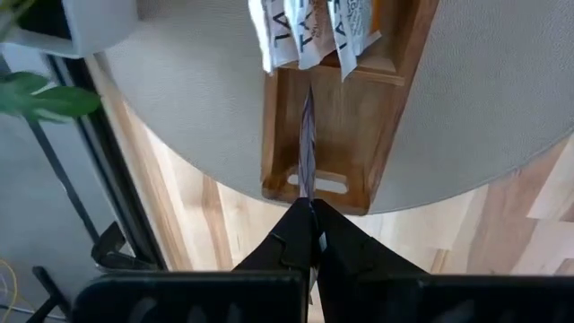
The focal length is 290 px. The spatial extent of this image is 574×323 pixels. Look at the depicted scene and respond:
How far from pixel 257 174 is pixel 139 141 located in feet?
0.38

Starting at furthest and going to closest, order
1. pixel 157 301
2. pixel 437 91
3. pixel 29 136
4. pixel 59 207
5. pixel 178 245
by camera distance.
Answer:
pixel 59 207
pixel 29 136
pixel 178 245
pixel 437 91
pixel 157 301

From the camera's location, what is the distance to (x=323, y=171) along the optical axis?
0.20 meters

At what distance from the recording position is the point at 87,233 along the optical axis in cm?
180.2

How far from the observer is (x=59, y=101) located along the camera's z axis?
0.14 m

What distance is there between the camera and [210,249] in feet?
1.10

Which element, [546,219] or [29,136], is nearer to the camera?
[546,219]

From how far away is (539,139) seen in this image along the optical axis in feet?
0.63

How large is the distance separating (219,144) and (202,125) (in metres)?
0.02

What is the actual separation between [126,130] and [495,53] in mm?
290

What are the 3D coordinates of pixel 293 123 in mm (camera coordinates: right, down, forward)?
(3, -30, 210)

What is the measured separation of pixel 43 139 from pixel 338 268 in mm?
1827

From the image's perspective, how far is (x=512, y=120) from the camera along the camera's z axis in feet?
0.62

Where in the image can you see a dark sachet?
[307,144]

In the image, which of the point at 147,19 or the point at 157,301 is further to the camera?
the point at 147,19

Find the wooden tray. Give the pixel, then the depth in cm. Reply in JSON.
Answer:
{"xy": [359, 152], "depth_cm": 20.8}

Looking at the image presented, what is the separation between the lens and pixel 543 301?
36mm

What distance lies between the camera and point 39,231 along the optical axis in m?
1.92

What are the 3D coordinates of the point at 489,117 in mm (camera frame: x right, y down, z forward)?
(134, -31, 193)
